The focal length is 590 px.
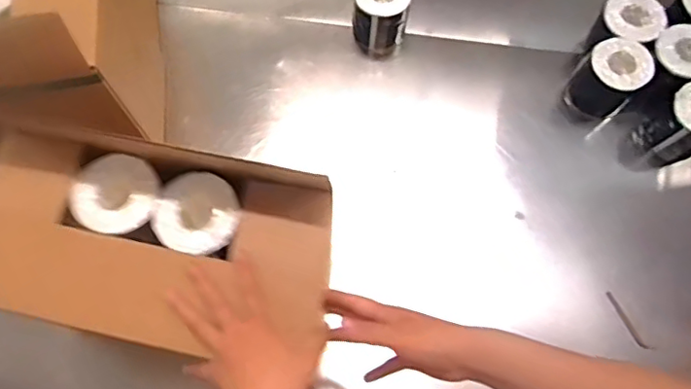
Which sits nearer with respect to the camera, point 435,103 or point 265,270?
point 265,270

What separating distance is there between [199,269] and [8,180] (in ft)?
0.802

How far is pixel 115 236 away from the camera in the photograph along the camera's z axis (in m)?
0.625

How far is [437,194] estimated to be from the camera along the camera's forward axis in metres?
1.054

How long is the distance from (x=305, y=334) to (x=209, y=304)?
0.101 meters

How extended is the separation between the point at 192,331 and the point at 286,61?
0.580 metres

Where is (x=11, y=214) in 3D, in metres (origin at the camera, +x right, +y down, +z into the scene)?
(-0.368, 0.022, 0.629)

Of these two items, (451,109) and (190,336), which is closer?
(190,336)

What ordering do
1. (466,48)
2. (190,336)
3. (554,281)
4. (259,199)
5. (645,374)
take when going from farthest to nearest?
(466,48) → (554,281) → (259,199) → (190,336) → (645,374)

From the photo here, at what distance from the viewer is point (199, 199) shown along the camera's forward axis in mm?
665

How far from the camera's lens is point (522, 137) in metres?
1.020

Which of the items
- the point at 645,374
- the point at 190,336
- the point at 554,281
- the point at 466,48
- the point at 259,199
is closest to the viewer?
the point at 645,374

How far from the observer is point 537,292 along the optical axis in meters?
0.995

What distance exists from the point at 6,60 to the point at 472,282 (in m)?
0.784

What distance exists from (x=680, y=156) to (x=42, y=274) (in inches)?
38.34

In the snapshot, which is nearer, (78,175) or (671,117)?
(78,175)

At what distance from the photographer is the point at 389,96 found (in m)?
1.070

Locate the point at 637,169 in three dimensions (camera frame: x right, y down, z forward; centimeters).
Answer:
(50.9, -4.5, 107.0)

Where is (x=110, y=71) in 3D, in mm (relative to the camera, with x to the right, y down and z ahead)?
(-304, -159, 738)

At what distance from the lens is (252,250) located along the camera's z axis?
0.619m

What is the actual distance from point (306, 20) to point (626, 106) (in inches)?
22.77

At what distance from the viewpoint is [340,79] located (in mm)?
1061

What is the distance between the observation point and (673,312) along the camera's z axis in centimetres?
97.4
